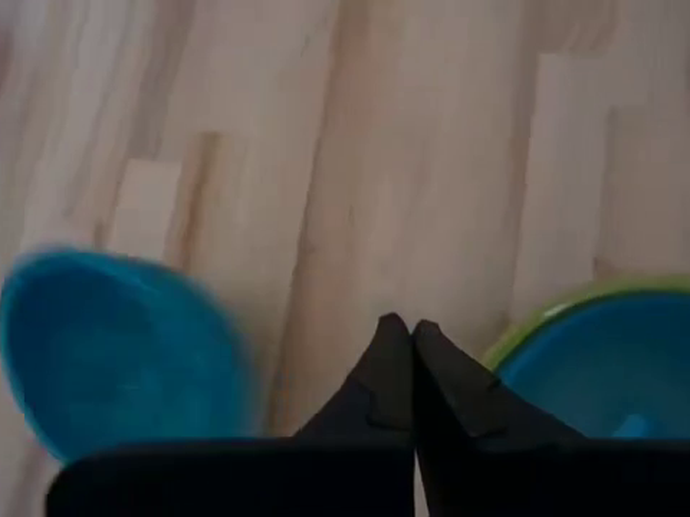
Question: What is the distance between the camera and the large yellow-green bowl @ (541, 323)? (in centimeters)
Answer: 21.6 centimeters

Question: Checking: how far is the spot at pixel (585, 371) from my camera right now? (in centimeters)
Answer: 22.4 centimeters

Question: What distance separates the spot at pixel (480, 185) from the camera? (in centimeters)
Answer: 30.0 centimeters

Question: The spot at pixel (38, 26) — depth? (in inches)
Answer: 14.7 inches

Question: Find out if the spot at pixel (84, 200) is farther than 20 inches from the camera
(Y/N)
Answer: N

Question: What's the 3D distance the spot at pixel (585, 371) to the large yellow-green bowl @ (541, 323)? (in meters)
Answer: 0.037 meters

